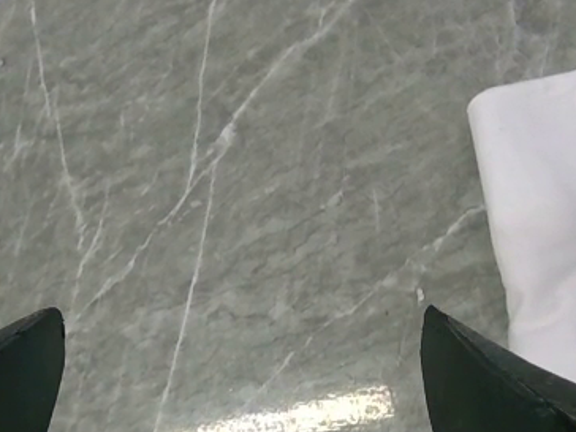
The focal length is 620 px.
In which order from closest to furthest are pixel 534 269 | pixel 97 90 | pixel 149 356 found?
pixel 534 269, pixel 149 356, pixel 97 90

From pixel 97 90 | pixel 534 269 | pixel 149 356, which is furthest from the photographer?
pixel 97 90

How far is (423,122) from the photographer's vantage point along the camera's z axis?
0.391m

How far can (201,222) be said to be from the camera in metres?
0.436

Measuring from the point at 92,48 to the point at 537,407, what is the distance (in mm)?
540

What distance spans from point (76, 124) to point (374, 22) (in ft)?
0.861

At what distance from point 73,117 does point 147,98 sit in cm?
7.9

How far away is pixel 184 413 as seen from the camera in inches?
15.40

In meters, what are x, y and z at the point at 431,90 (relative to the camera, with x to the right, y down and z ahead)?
(0.089, -0.077, 0.396)

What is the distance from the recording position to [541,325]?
289 millimetres

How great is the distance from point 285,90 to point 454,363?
1.134 feet

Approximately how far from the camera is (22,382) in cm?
12.0

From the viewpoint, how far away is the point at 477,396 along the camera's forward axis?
109mm

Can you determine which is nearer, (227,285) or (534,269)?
(534,269)

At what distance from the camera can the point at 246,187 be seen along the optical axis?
0.431 meters

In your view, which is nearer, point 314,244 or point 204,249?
point 314,244

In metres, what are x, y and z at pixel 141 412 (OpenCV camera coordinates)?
(-0.097, 0.130, 0.404)

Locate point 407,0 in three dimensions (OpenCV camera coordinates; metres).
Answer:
(0.079, -0.143, 0.426)

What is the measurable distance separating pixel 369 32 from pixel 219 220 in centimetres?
16.4

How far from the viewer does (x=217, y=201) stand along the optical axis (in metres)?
0.437

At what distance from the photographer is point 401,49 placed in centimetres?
41.6

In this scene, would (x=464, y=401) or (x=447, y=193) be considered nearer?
(x=464, y=401)

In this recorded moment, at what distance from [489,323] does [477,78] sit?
0.492 feet
